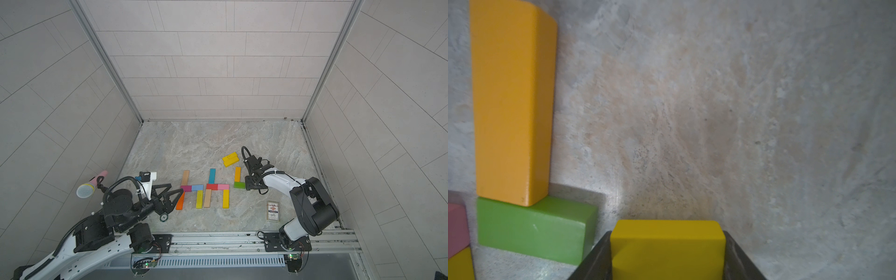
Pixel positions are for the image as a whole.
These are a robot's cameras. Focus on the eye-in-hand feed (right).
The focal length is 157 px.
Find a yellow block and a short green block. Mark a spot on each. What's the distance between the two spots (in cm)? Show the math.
Yellow block: pixel (667, 250), depth ≈ 7.7 cm
Short green block: pixel (533, 230), depth ≈ 8.8 cm
Gap across the image ≈ 7.5 cm
Depth gap = 8.8 − 7.7 = 1.1 cm
Straight-line distance = √(gap across the image² + depth gap²) = √(7.5² + 1.1²) = 7.6 cm
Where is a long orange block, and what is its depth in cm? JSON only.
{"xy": [512, 102], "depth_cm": 7.6}
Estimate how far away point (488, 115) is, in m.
0.077
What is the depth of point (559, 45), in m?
0.083
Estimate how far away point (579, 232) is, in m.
0.087
